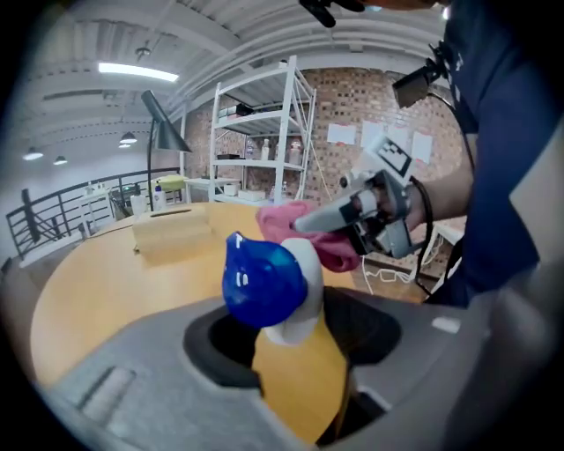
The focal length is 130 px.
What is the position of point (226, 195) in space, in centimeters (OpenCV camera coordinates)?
(-71.5, -31.5, 143.4)

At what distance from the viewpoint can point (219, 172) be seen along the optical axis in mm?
2086

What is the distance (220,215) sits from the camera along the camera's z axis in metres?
0.567

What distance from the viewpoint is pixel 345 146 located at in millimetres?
1188

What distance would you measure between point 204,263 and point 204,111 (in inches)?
126.57

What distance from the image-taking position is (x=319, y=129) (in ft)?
4.082

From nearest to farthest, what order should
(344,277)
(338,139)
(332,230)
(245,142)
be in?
1. (332,230)
2. (344,277)
3. (338,139)
4. (245,142)

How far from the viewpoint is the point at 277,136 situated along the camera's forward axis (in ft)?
4.717

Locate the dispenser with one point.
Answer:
(303,299)

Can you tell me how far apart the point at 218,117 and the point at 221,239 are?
61.46 inches

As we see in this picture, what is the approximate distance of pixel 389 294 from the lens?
3.189 feet

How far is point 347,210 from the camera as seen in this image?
133 millimetres

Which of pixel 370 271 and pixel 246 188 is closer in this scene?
pixel 370 271

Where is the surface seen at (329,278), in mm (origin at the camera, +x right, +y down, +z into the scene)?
(94, 128, 285)

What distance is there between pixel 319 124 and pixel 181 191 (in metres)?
3.168

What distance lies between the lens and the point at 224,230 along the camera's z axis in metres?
0.446

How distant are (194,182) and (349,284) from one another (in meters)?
2.180

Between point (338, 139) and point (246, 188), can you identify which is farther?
point (246, 188)
